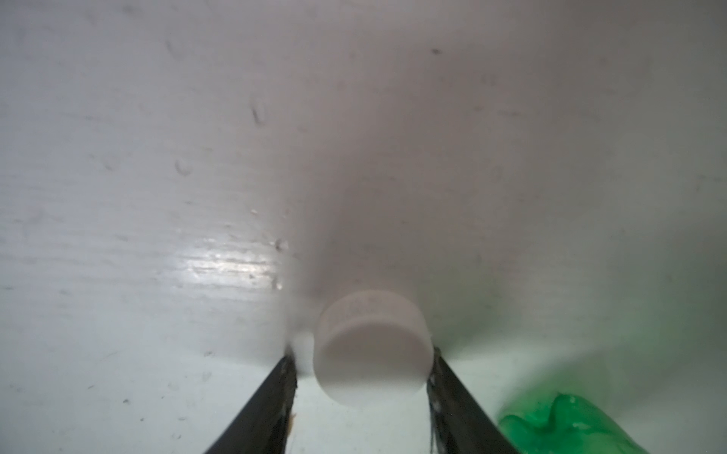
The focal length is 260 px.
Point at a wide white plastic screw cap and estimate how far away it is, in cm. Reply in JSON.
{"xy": [372, 338], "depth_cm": 7.7}
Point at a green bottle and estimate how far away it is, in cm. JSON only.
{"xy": [566, 426], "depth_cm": 10.4}
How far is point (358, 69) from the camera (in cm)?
5.9
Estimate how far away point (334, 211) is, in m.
0.073
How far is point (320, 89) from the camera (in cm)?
6.0
